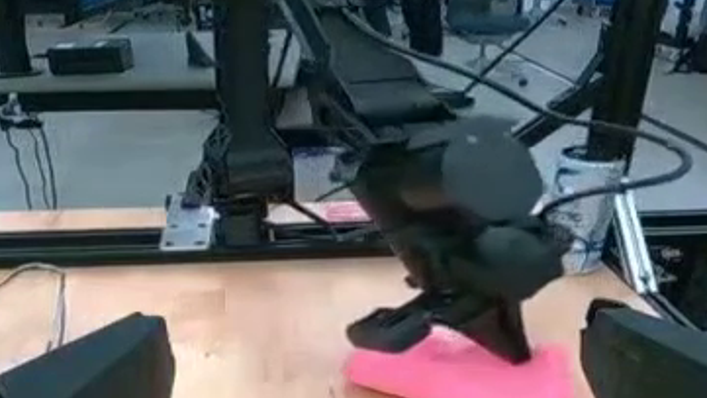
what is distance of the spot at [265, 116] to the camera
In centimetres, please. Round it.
61 centimetres.

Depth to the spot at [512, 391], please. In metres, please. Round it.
0.48 metres.

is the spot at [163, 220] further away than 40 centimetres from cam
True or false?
True.

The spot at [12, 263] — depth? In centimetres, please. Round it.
64 centimetres.

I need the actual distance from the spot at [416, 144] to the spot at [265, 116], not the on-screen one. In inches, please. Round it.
10 inches.

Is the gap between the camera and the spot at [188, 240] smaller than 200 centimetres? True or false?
True.

